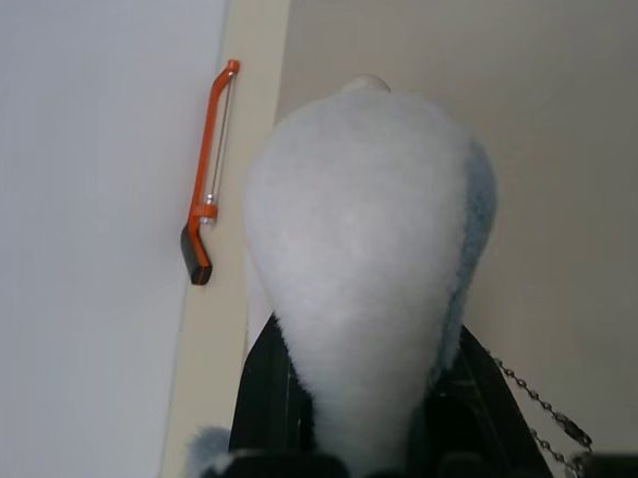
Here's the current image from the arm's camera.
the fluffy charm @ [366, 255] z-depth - 6 centimeters
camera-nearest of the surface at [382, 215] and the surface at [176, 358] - The surface at [382, 215]
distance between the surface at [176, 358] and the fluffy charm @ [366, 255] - 60 centimeters
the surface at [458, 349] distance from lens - 7 centimeters
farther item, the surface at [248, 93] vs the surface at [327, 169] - The surface at [248, 93]
